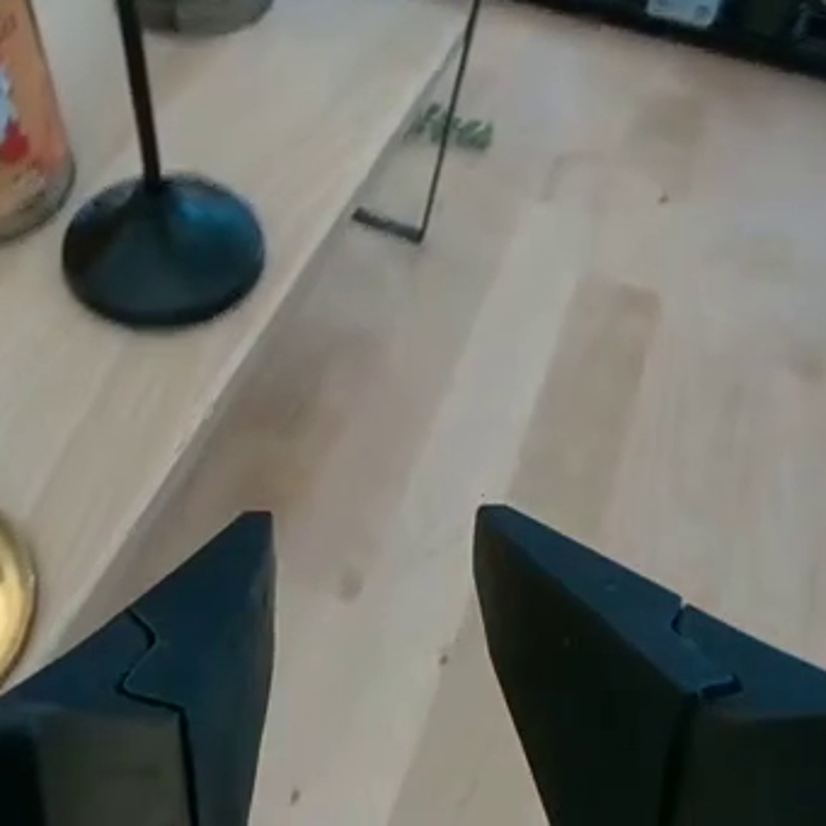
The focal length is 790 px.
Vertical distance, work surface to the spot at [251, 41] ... 148 millimetres
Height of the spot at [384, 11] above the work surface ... 149 millimetres
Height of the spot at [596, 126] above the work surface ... 0 millimetres
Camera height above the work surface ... 345 millimetres
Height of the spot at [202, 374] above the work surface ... 148 millimetres
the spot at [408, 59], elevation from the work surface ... 147 millimetres
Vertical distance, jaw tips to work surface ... 245 millimetres
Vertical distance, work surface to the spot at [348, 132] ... 147 millimetres
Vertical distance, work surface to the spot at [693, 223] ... 0 millimetres
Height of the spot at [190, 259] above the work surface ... 164 millimetres
